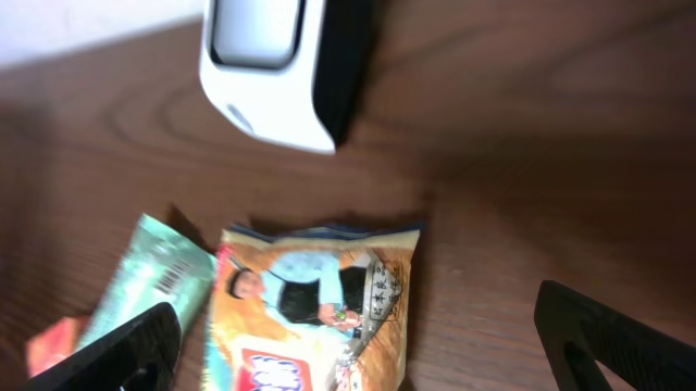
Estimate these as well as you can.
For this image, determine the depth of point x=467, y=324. I'd say 7.0 inches.
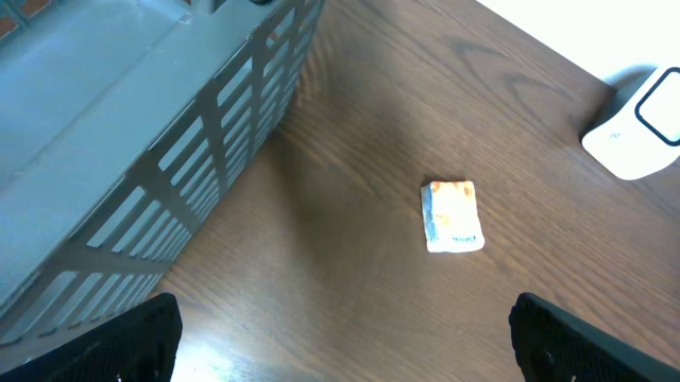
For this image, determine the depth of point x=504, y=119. I'd say 17.8 inches.
